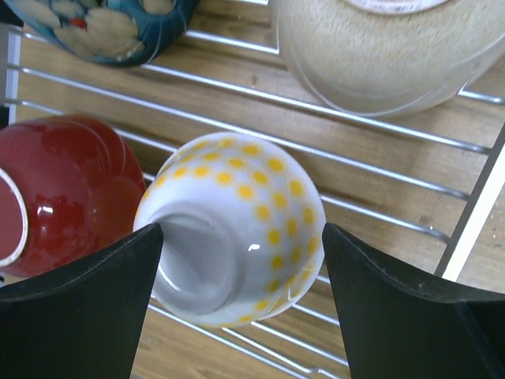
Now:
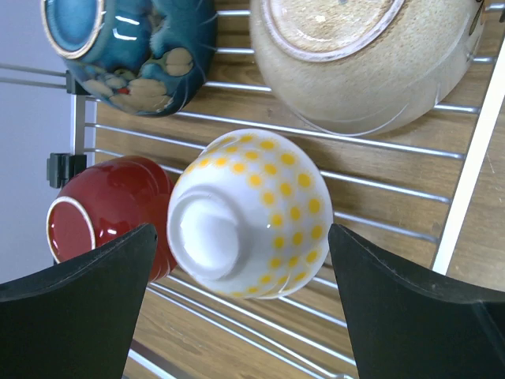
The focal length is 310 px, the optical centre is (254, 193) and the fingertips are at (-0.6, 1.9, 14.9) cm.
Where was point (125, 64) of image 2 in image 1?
out of view
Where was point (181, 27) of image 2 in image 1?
out of view
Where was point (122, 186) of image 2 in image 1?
[63, 153]
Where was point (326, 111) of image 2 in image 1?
[362, 81]
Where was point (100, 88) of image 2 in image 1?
[41, 13]
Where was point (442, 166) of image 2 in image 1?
[450, 156]
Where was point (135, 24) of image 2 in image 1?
out of view
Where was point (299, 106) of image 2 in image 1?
[327, 72]
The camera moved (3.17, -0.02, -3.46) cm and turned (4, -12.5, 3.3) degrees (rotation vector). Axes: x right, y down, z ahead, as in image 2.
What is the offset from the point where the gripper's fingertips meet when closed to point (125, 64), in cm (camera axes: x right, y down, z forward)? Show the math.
Match in image 1: out of view, so can't triangulate
Depth ≈ 19.2 cm
Right of the camera ≈ -8.1 cm
Down from the camera ≈ -8.1 cm
Offset = (right, down, depth) − fingertips = (-8.1, -8.1, 19.2) − (-0.6, 1.9, 14.9) = (-7.5, -10.0, 4.3) cm
Between the fingers? no
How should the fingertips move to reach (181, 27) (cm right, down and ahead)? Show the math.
Match in image 1: out of view, so can't triangulate
Depth ≈ 19.3 cm
Right of the camera = (x − centre x) × depth ÷ focal length = (181 − 254) × 19.3 ÷ 310 = -4.5 cm
Down from the camera = (y − centre y) × depth ÷ focal length = (27 − 193) × 19.3 ÷ 310 = -10.3 cm
Offset = (right, down, depth) − fingertips = (-4.5, -10.3, 19.3) − (-0.6, 1.9, 14.9) = (-3.9, -12.2, 4.4) cm
Between the fingers? no
